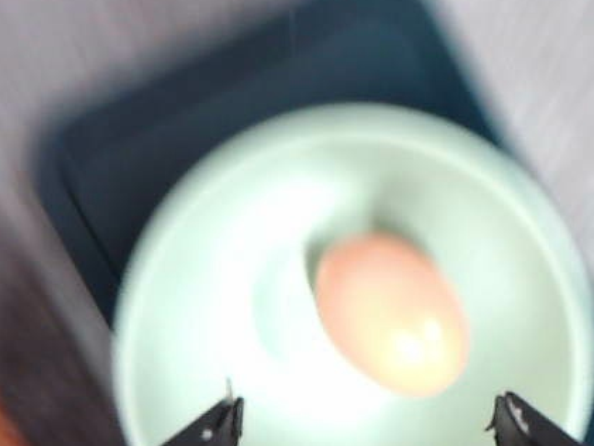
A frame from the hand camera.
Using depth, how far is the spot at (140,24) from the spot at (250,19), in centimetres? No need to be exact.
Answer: 4 cm
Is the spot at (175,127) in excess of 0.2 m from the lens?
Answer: yes
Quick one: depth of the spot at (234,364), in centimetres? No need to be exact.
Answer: 24 cm
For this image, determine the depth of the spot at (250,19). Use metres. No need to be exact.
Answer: 0.28 m
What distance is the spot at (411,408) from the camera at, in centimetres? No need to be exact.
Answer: 24 cm
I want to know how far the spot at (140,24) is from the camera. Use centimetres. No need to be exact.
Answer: 28 cm
